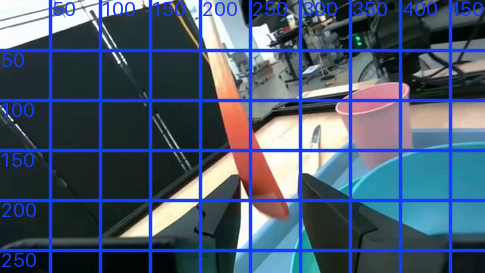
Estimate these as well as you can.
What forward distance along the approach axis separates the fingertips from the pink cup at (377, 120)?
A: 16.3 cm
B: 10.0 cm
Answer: A
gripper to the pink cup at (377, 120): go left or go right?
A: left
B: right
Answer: B
